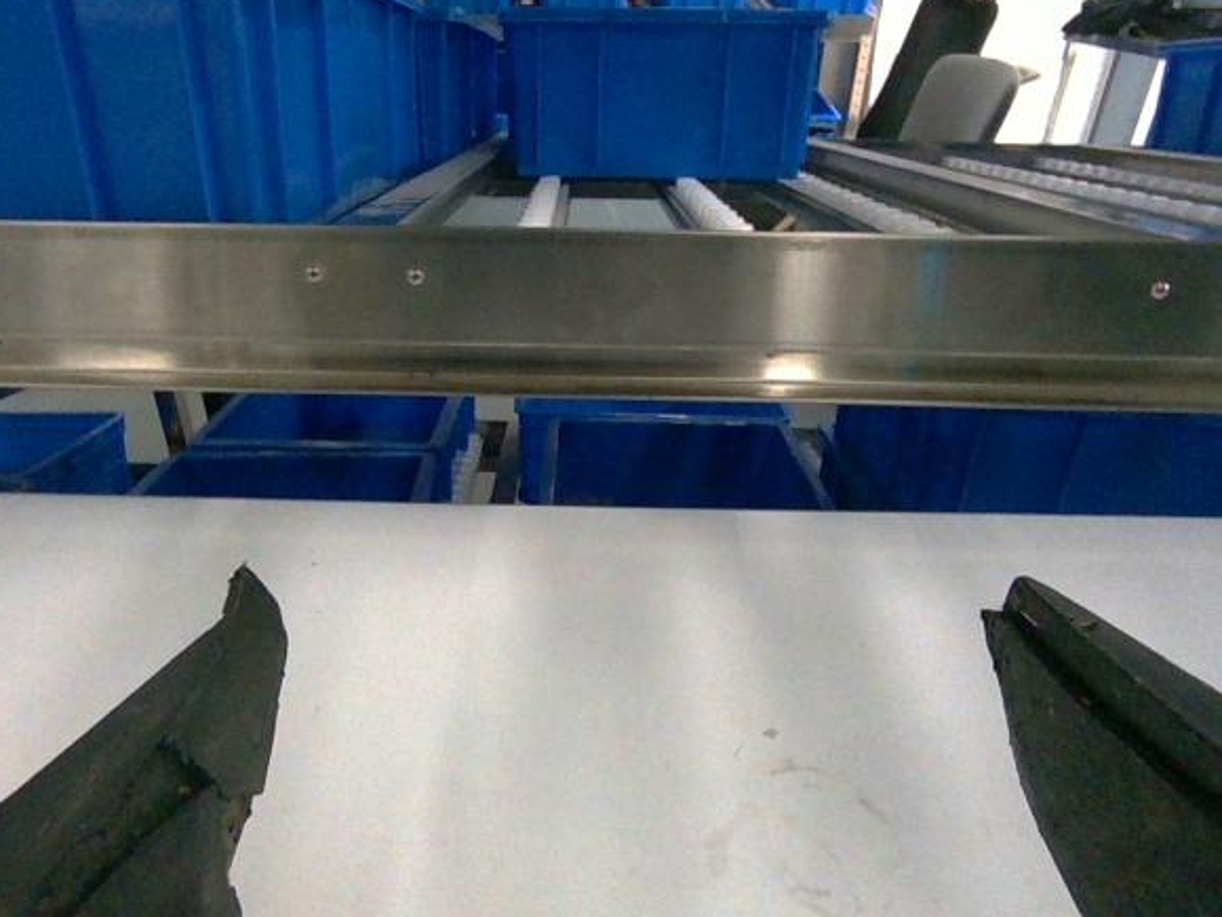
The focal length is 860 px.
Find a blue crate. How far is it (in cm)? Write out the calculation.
Pixel: (628, 93)
Edge pixels: (513, 93), (812, 93)
Span in the image = 812 - 513 = 299 px
True span ≈ 31.3 cm
Distance = focal length · true span / span in the image = 860 · 31.3 / 299 = 90.0 cm
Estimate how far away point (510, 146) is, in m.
0.941
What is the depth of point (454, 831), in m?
0.354
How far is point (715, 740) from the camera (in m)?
0.397
